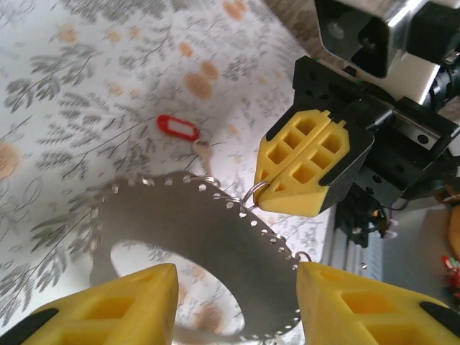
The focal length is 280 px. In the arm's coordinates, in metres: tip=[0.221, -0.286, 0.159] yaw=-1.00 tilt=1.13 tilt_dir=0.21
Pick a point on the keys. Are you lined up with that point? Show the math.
Keys: at (178, 128)
Where the gripper would land if lowered straight down: (114, 312)
Error right in the image ≈ 0.028 m
Error up in the image ≈ 0.176 m
Image right, in the arm's axes = (cos(yaw), sin(yaw)) = (cos(-1.00), sin(-1.00)) = (0.540, -0.841)
Image up, in the arm's axes = (-sin(yaw), cos(yaw)) = (0.841, 0.540)
Move = error right × image right + error up × image up = 0.028 × (0.540, -0.841) + 0.176 × (0.841, 0.540) = (0.163, 0.071) m
Target = tip + move = (0.221, -0.286) + (0.163, 0.071) = (0.384, -0.215) m
Distance to move = √(0.163² + 0.071²) = 0.178 m
Lined up (within 0.02 m)? 0.178 ≥ 0.02, so no
